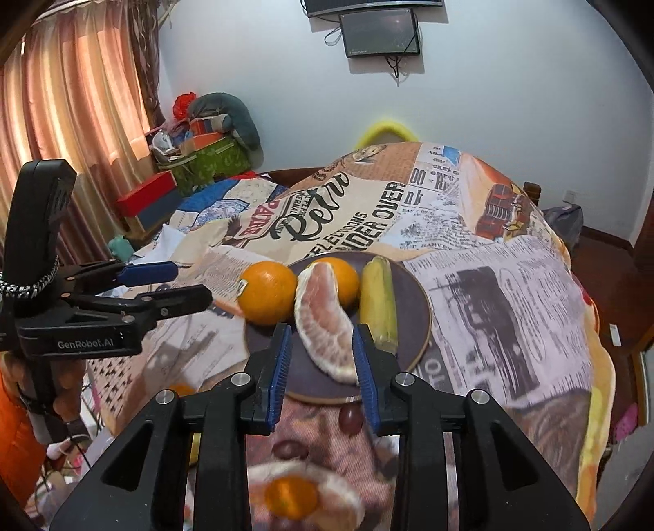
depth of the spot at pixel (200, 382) approx. 22.0 cm
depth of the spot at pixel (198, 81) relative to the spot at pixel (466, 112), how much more approx. 34.6 cm
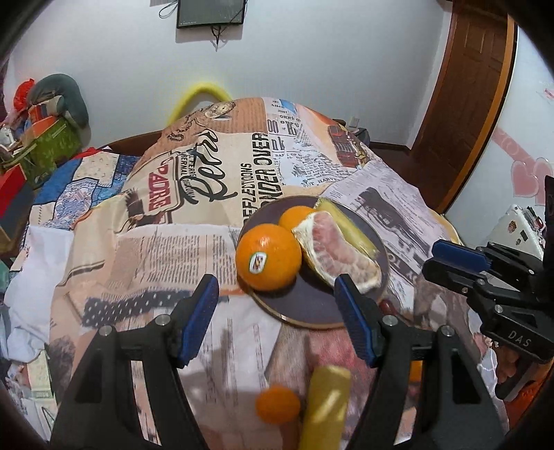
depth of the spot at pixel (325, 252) approx. 21.4 cm
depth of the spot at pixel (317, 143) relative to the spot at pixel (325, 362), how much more approx. 35.9 cm
